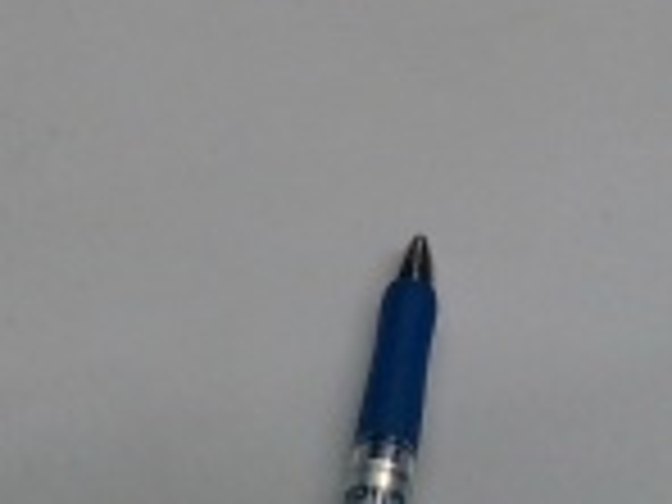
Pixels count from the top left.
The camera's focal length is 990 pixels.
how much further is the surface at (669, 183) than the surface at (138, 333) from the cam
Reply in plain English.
Seen from the camera, the surface at (669, 183) lies further off than the surface at (138, 333) by about 5.6 centimeters.
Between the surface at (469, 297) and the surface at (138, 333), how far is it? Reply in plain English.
From the surface at (138, 333) to the surface at (469, 297) it is 7.3 centimeters.
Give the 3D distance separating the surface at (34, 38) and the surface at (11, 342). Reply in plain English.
Between the surface at (34, 38) and the surface at (11, 342), the distance is 9.6 centimeters.
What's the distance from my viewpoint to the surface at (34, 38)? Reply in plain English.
The surface at (34, 38) has a depth from the camera of 25.3 centimeters.
